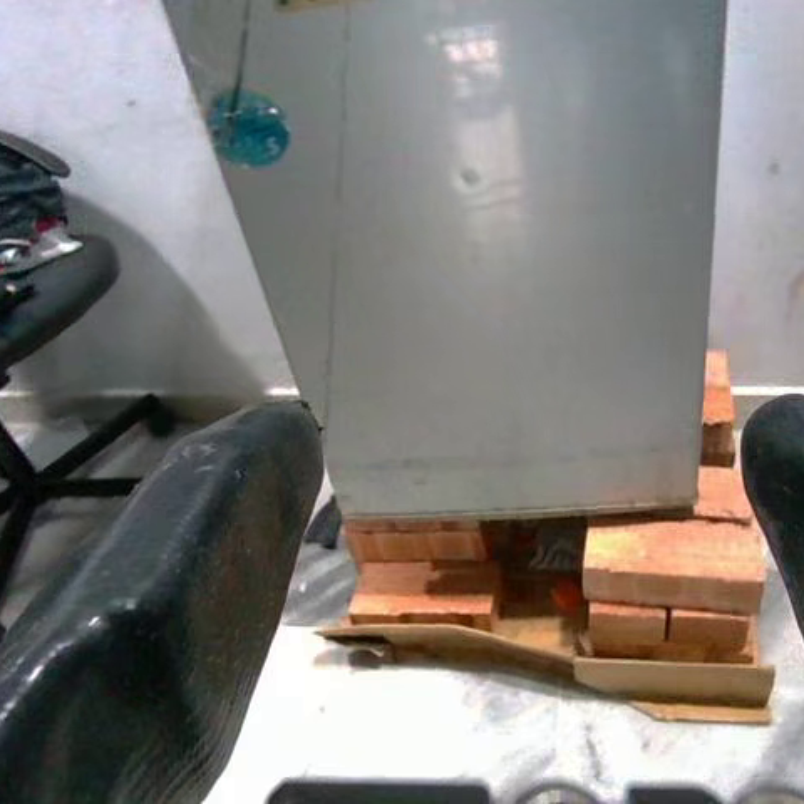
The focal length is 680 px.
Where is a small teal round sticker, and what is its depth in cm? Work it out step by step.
Position in the image: (248, 129)
Edge pixels: (210, 128), (287, 128)
Apparent size = 287 - 210 = 77 px
Real size: about 7.3 cm
Distance from the camera = focal length * real size / apparent size = 680 * 7.3 / 77 = 64.5 cm
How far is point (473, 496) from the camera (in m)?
0.861
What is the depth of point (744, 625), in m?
0.814
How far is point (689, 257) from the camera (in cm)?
65.6
